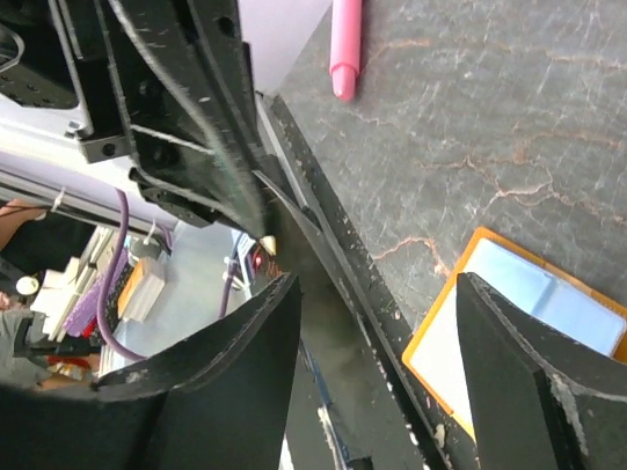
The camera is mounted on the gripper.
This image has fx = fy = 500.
Operator: Given the spot at (38, 309) and the spot at (338, 460), return the one closer to the camera.
Robot: The spot at (338, 460)
Operator: Please report the distance between the lens and the spot at (5, 107). Use centimetres.
Robot: Approximately 47 centimetres
Operator: Which of the spot at (29, 197) or the spot at (479, 167) is the shorter distance from the camera?
Robot: The spot at (479, 167)
